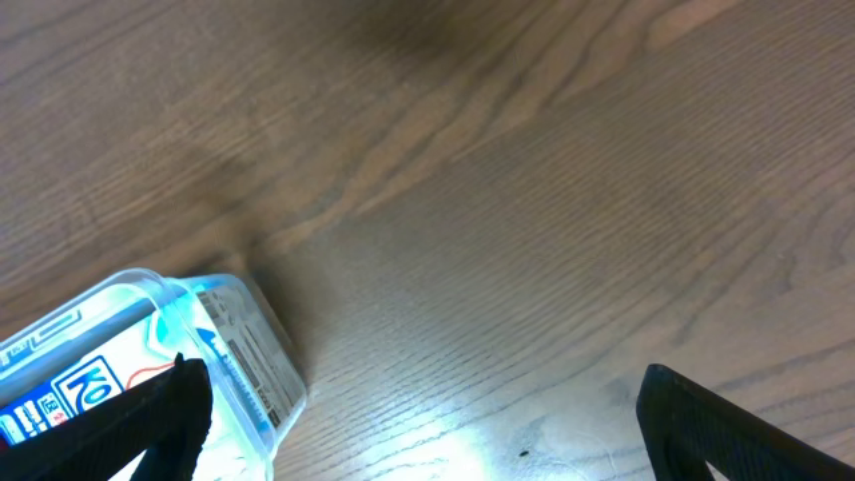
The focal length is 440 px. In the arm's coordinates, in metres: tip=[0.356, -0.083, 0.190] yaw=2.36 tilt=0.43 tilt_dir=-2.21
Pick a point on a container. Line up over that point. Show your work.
Container: pixel (108, 341)
Where the gripper would land: (444, 290)
Error right in the picture: about -0.218 m
Error up in the picture: about -0.033 m
Picture right, in the arm's axes = (cos(yaw), sin(yaw)) = (cos(2.36), sin(2.36)) = (-0.710, 0.704)
Picture up, in the arm's axes = (-sin(yaw), cos(yaw)) = (-0.704, -0.710)
Move = error right * picture right + error up * picture up = -0.218 * (-0.710, 0.704) + (-0.033) * (-0.704, -0.710) = (0.178, -0.130) m
Goal = tip + move = (0.356, -0.083) + (0.178, -0.130) = (0.534, -0.213) m
Distance to move = sqrt(0.178^2 + (-0.130)^2) = 0.220 m
Lined up before the move (within 0.02 m)? 0.220 >= 0.02, so no
